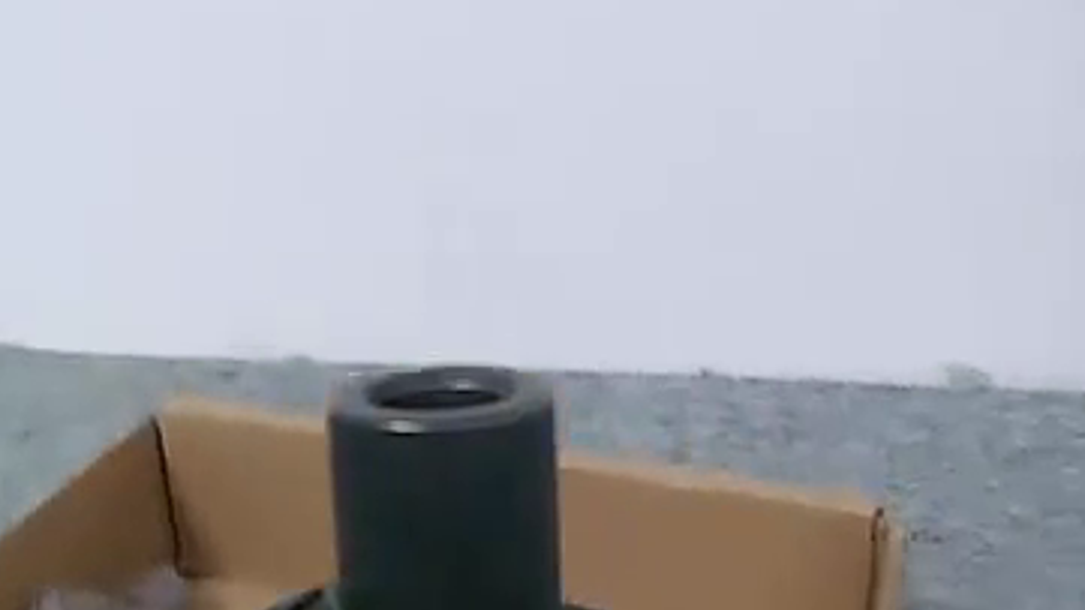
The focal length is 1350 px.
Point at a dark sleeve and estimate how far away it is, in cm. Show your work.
Location: (443, 524)
Edge pixels: (335, 607), (563, 592)
Size in the image = sqrt((563 - 335)**2 + (607 - 592)**2) = 228 px
Real size ~ 1.9 cm
Depth = focal length * real size / size in the image = 1350 * 1.9 / 228 = 11.2 cm
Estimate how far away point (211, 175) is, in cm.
39.2
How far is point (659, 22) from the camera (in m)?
0.34
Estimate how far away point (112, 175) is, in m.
0.40
